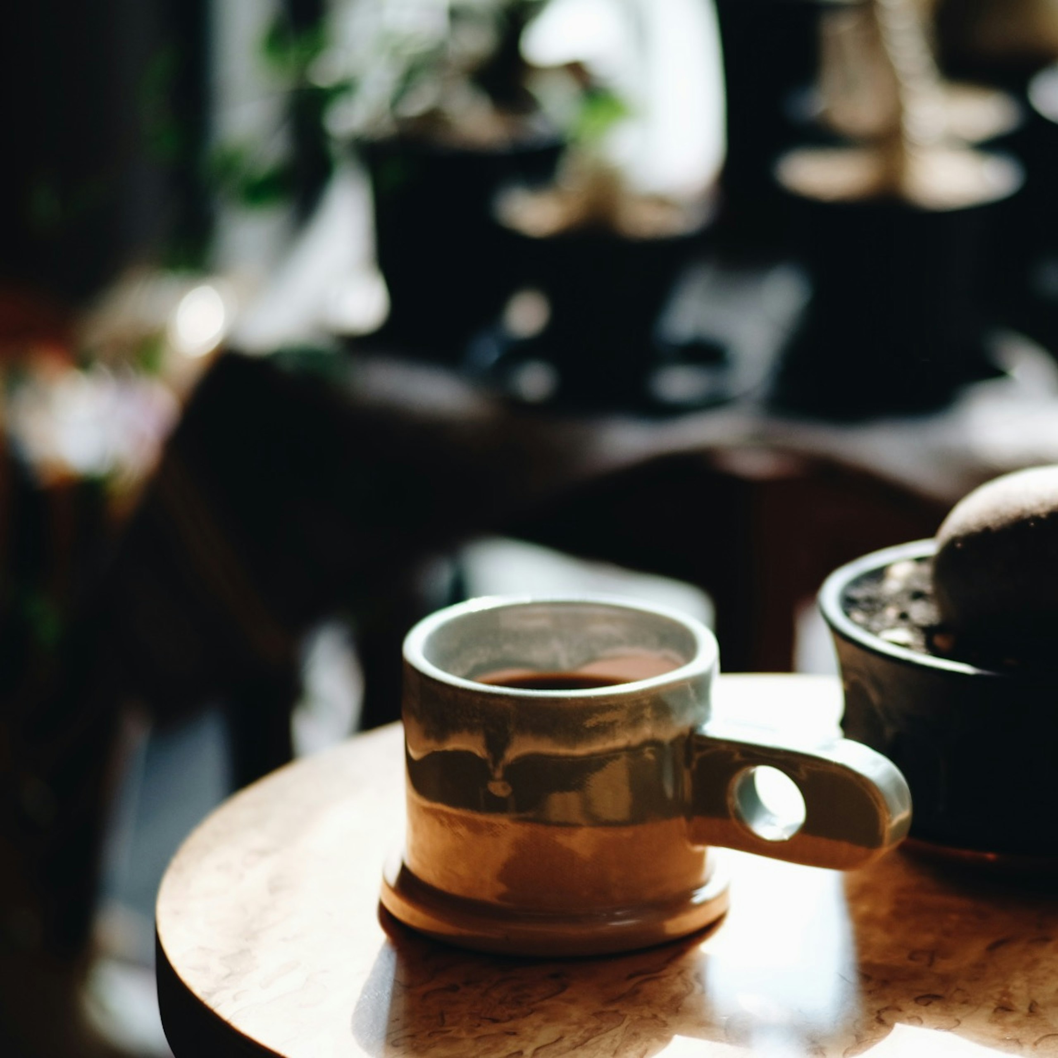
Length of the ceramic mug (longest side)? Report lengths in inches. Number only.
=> 5.3
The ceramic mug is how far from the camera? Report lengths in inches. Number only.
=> 27.3
